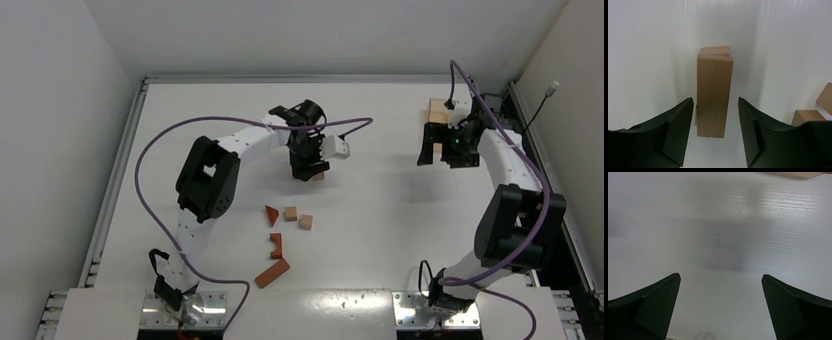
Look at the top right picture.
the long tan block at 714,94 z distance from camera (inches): 4.9
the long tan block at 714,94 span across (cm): 2.9
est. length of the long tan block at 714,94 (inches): 3.8
